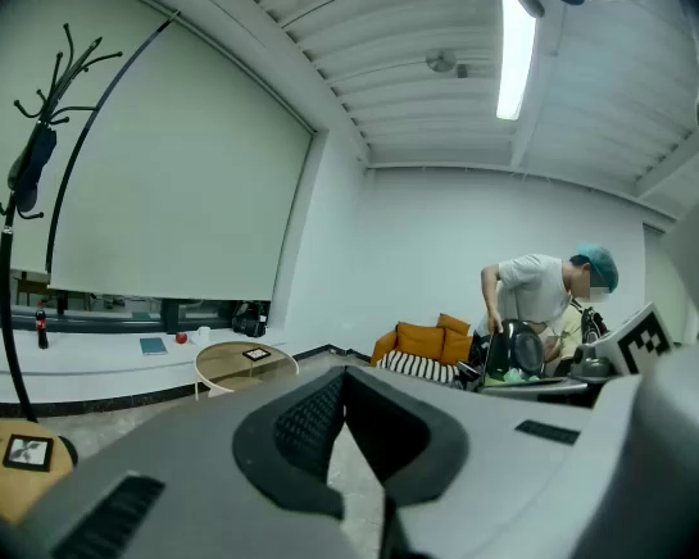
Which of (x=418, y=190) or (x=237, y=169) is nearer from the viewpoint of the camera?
(x=237, y=169)

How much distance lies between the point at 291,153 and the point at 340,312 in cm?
202.2

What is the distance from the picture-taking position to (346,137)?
198.7 cm

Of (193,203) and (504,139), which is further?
(504,139)

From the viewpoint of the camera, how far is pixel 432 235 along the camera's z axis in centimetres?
225.3

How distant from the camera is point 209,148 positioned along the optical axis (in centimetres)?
100.0

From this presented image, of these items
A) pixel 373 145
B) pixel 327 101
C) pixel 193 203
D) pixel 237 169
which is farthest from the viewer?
pixel 373 145

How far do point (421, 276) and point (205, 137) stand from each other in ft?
8.09

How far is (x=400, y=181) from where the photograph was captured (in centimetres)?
245.2

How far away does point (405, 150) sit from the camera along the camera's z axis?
227.6cm

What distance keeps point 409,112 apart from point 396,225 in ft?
4.40

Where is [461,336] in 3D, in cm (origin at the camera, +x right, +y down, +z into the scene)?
(120.7, 62.2, 189.9)

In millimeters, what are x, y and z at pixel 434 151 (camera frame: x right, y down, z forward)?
(1108, -1651, 2124)

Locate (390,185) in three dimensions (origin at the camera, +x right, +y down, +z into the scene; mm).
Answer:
(578, -1317, 2510)

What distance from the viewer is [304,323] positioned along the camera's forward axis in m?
2.06

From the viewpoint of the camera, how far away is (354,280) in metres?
2.61

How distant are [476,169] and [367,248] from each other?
1.80m

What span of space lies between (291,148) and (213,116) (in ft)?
2.70

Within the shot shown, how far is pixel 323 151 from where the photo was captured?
177.8 centimetres

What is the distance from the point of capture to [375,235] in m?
2.54

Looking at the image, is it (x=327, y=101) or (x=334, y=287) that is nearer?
(x=327, y=101)

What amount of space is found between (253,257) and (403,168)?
7.505ft

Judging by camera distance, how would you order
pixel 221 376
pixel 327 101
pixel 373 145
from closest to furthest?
pixel 221 376 < pixel 327 101 < pixel 373 145
